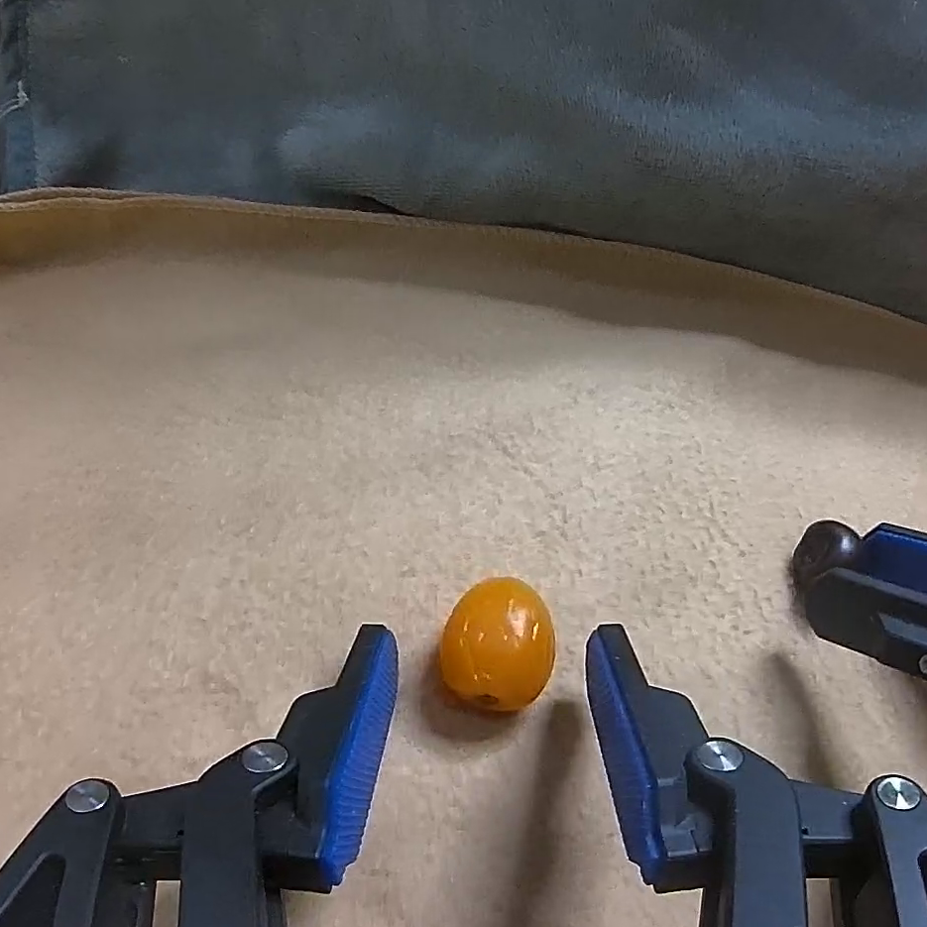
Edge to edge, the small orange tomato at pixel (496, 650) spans 23 mm.
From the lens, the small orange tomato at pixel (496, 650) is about 115 mm away.
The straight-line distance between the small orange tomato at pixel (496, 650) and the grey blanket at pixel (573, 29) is 178 mm.
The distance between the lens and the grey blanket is 149 mm.
